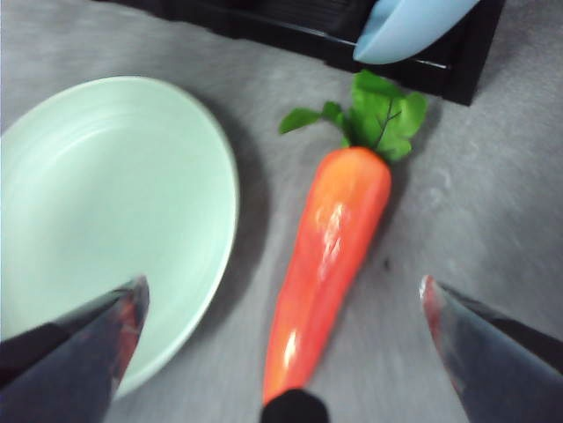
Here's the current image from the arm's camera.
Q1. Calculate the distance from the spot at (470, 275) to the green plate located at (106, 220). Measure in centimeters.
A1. ~22.5 cm

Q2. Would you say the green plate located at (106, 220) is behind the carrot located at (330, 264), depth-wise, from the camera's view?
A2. yes

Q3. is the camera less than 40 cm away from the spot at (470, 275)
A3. yes

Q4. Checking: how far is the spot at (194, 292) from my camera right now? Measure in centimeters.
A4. ~22.8 cm

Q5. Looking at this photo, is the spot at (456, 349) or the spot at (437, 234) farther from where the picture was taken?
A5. the spot at (437, 234)

